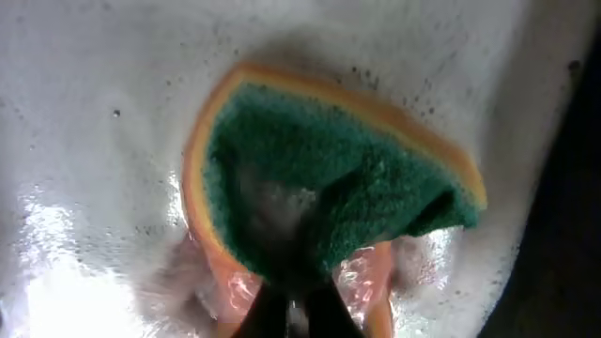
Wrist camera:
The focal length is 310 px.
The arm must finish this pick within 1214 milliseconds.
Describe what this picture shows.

A blurry close-up of a bent green item with an orange edge, lying on a pale speckled surface with dark gripper tips at the bottom.

More than 10 cm between the camera and the spot at pixel (395, 94)?

no

The spot at pixel (332, 185) — depth? Reply in plain English.

Roughly 8.3 cm from the viewpoint.

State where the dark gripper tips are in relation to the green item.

at its lower edge

How far is it from the sponge at pixel (330, 188) over to the spot at pixel (108, 64)? Reply in plain English.

I get 6.3 cm.

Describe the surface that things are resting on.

a pale, shiny, speckled surface

The sponge at pixel (330, 188) is how far from the camera? Reply in plain English.

Its depth is about 8.3 cm.

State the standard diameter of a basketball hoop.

18 inches (about 46 cm)

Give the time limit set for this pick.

1214 milliseconds

